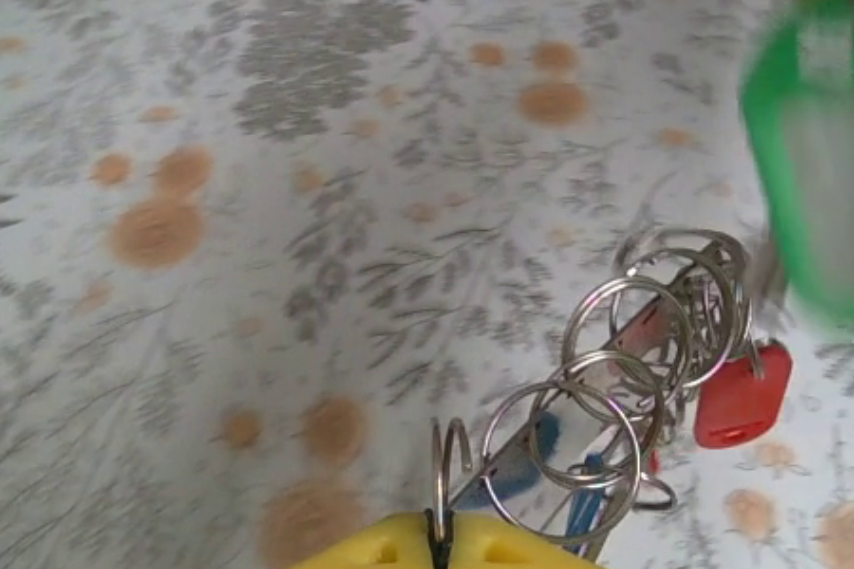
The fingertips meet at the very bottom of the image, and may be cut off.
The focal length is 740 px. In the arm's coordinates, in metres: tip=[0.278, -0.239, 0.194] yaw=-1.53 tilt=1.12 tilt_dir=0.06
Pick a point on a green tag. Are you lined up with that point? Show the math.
Green tag: at (851, 158)
Where the gripper would land, going straight down: below the picture
Offset right in the picture ≈ 0.057 m
Offset up in the picture ≈ 0.042 m
Picture right, in the arm's axes = (cos(yaw), sin(yaw)) = (cos(-1.53), sin(-1.53)) = (0.041, -0.999)
Picture up, in the arm's axes = (-sin(yaw), cos(yaw)) = (0.999, 0.041)
Move = offset right × picture right + offset up × picture up = 0.057 × (0.041, -0.999) + 0.042 × (0.999, 0.041) = (0.044, -0.055) m
New position = tip + move = (0.278, -0.239) + (0.044, -0.055) = (0.322, -0.294) m
Length of the move = √(0.044² + (-0.055)²) = 0.070 m
Lined up (within 0.02 m)? 0.070 ≥ 0.02, so no
